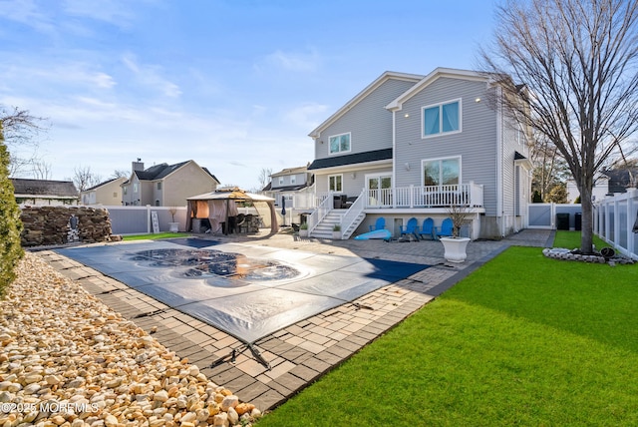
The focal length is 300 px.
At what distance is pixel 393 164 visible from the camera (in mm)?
15203

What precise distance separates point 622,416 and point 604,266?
653cm

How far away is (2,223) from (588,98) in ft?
41.0

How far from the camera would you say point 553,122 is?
8.09m

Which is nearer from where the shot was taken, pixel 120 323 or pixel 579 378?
pixel 579 378

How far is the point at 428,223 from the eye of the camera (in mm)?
12648

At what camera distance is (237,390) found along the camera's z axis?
2289mm

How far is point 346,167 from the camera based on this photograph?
1706 cm

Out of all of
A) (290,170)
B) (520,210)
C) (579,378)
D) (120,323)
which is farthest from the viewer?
(290,170)

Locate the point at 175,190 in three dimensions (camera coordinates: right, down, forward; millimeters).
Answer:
(-15076, -2469, 31328)

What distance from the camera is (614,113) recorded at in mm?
7703

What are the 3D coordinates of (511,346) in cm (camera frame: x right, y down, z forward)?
(193, 133, 298)

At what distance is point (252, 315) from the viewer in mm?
3889

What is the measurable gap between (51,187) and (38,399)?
136 ft

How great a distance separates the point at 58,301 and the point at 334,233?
10020mm

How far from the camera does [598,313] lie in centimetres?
383

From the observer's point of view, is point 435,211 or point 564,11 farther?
point 435,211

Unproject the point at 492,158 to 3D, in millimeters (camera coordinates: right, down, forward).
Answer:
(7292, -2319, 12461)

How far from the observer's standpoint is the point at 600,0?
7.27m

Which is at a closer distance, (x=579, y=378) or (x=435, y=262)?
(x=579, y=378)

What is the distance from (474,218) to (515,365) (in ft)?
34.5

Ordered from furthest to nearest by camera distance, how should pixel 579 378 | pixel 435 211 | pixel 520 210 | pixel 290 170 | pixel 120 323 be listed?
pixel 290 170 → pixel 520 210 → pixel 435 211 → pixel 120 323 → pixel 579 378

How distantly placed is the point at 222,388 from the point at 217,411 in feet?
0.87
